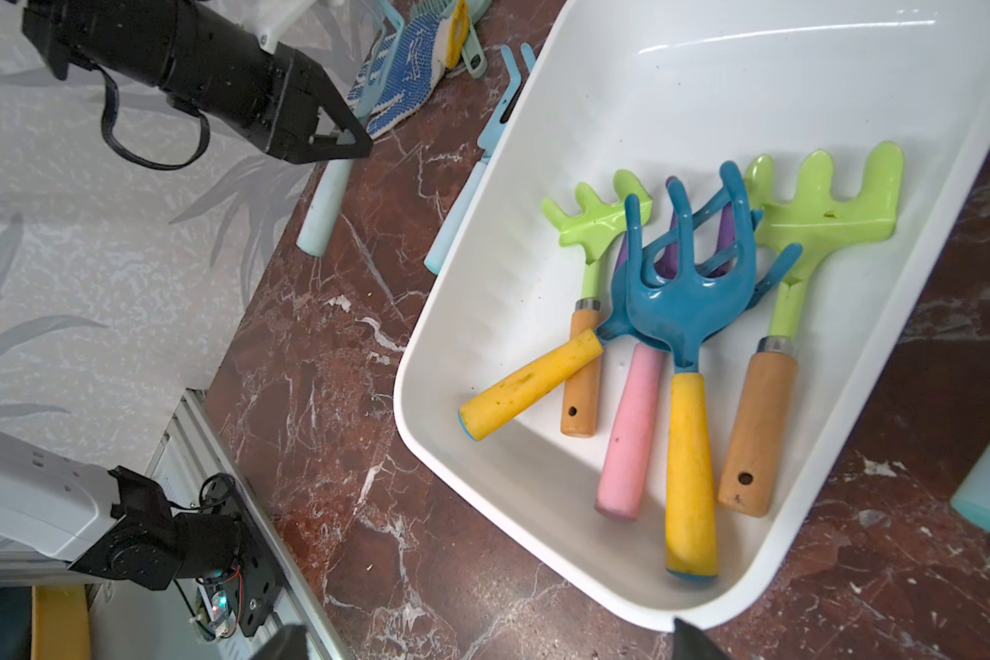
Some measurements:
Prompt: hey which is further back, the yellow handle located at 496,406 or the wooden handle located at 751,468
Response: It would be the yellow handle.

Prompt: How much does the wooden handle located at 751,468 measure along its longest side in cm? Round it.
Response: It's about 8 centimeters long.

